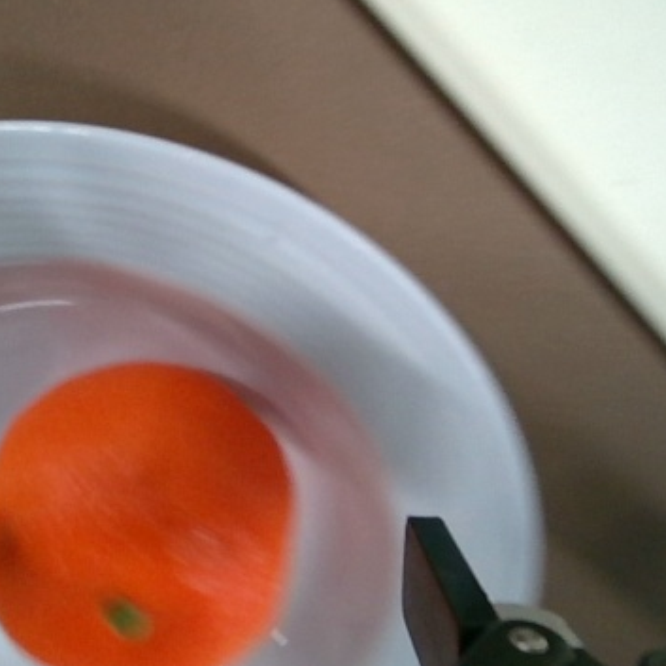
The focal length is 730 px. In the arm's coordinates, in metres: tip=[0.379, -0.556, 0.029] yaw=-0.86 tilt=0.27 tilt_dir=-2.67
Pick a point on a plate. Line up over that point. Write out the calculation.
Plate: pixel (100, 208)
Spot straight below the gripper: (190, 556)
Error right in the image ≈ -0.016 m
Error up in the image ≈ 0.077 m
Image right, in the arm's axes = (cos(yaw), sin(yaw)) = (cos(-0.86), sin(-0.86)) = (0.652, -0.758)
Image up, in the arm's axes = (-sin(yaw), cos(yaw)) = (0.758, 0.652)
Move = error right × image right + error up × image up = -0.016 × (0.652, -0.758) + 0.077 × (0.758, 0.652) = (0.048, 0.062) m
New position = tip + move = (0.379, -0.556) + (0.048, 0.062) = (0.427, -0.494) m
Length of the move = √(0.048² + 0.062²) = 0.078 m
Lined up before moving (within 0.02 m)? 0.078 ≥ 0.02, so no
